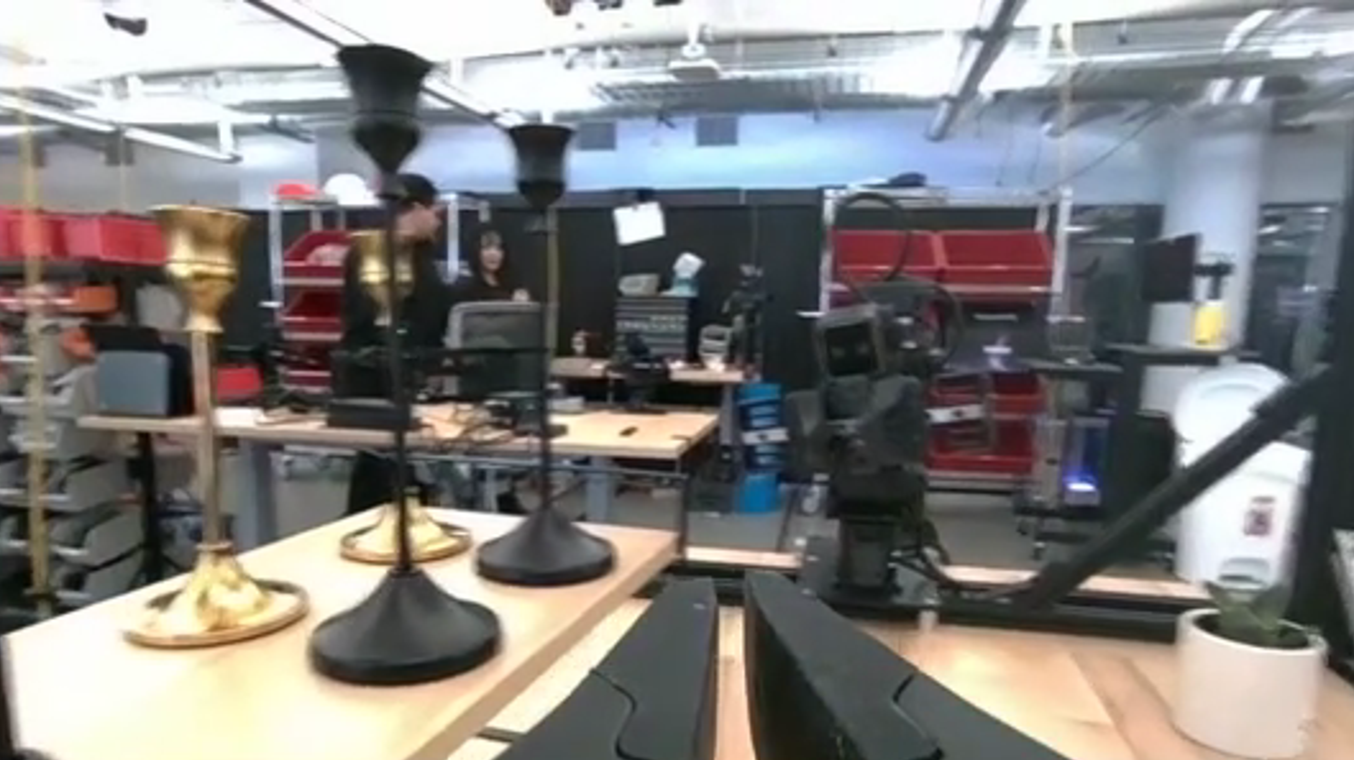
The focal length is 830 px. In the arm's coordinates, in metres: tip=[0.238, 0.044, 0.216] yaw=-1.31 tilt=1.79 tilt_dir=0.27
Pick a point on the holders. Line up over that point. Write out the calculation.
Holders: pixel (408, 628)
Where the gripper would land: below the picture
Offset right in the picture ≈ -0.096 m
Offset up in the picture ≈ 0.173 m
Picture right, in the arm's axes = (cos(yaw), sin(yaw)) = (cos(-1.31), sin(-1.31)) = (0.258, -0.966)
Picture up, in the arm's axes = (-sin(yaw), cos(yaw)) = (0.966, 0.258)
Move = offset right × picture right + offset up × picture up = -0.096 × (0.258, -0.966) + 0.173 × (0.966, 0.258) = (0.142, 0.137) m
Goal = tip + move = (0.238, 0.044) + (0.142, 0.137) = (0.380, 0.181) m
Length of the move = √(0.142² + 0.137²) = 0.197 m
Lined up before moving (within 0.02 m)? 0.197 ≥ 0.02, so no
